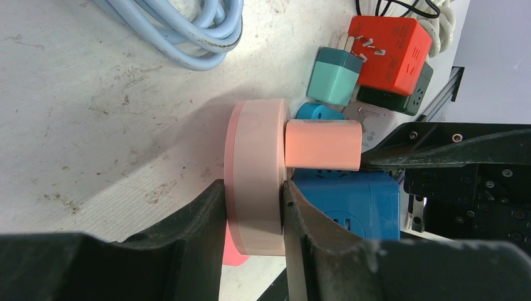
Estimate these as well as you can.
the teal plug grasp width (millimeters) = 43
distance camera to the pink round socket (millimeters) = 135
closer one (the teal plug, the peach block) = peach block
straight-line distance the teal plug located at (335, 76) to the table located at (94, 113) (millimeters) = 179
